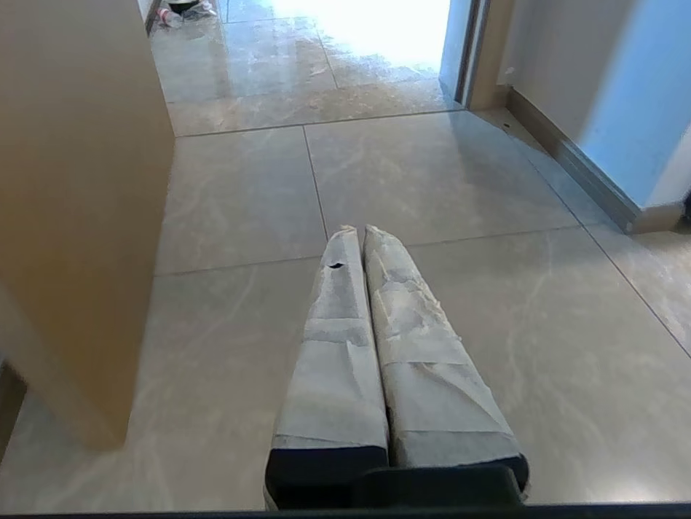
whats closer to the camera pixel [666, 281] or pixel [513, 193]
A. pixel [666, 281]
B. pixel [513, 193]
A

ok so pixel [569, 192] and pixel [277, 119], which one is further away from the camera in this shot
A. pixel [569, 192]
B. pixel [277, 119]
B

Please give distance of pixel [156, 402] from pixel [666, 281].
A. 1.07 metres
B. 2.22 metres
A

